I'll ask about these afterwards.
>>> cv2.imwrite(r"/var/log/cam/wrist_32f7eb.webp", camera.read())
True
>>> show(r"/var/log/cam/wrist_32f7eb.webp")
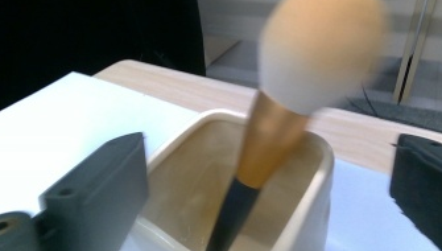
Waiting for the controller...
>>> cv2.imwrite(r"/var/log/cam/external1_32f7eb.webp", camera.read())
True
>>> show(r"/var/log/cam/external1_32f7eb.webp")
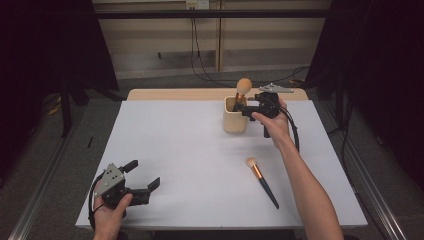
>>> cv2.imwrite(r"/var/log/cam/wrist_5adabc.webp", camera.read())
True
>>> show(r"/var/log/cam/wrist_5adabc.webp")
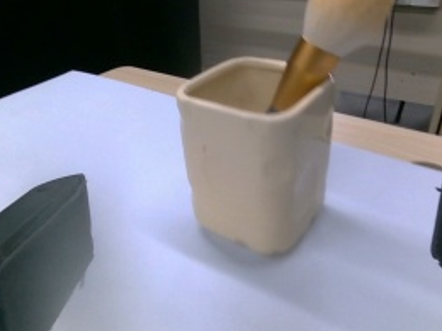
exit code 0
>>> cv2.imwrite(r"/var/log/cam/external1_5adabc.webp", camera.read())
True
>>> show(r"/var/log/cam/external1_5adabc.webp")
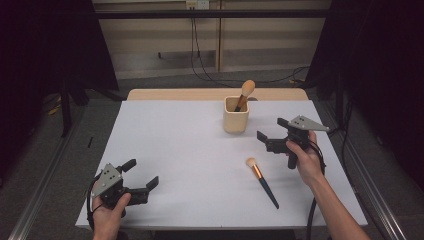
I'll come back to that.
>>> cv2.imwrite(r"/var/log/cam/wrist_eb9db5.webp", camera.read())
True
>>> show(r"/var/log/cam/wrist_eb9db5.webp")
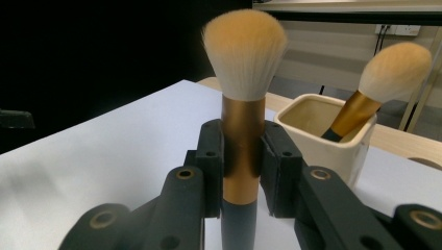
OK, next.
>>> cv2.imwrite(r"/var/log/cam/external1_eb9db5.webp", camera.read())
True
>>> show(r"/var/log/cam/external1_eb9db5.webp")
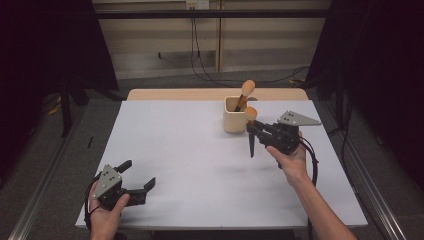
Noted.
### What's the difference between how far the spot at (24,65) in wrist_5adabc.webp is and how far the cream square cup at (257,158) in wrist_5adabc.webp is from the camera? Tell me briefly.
The spot at (24,65) in wrist_5adabc.webp is farther by 111.6 cm.

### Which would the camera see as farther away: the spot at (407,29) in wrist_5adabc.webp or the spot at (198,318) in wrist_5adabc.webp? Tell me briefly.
The spot at (407,29) in wrist_5adabc.webp, it's more distant.

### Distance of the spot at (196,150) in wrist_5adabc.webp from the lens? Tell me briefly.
The depth is 23.0 cm.

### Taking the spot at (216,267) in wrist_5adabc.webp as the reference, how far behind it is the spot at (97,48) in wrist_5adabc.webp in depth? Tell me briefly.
Something like 129.8 cm.

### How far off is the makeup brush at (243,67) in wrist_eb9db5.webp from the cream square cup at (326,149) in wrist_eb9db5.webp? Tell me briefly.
~15.8 cm

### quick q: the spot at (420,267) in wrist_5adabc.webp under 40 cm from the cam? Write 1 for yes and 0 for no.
1

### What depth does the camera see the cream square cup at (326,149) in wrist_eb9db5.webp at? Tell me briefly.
Approximately 19.3 cm.

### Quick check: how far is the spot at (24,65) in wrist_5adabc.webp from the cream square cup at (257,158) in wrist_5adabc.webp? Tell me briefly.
About 137.3 cm.

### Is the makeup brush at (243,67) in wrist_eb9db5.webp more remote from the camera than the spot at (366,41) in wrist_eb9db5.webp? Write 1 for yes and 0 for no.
0

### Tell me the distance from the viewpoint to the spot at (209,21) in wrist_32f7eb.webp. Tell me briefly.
Close to 166.3 cm.

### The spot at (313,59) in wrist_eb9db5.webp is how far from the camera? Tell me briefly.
Depth: 146.6 cm.

